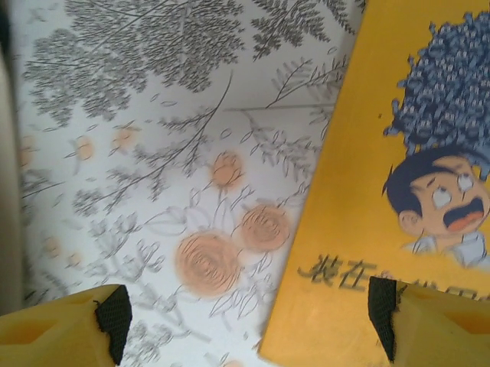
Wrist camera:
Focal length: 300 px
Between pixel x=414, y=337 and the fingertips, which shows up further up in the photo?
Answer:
the fingertips
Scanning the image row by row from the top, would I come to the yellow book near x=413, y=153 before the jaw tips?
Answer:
yes
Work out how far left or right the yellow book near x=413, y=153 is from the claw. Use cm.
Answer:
right by 7.7 cm
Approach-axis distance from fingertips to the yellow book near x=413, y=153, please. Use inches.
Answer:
approximately 2.4 in
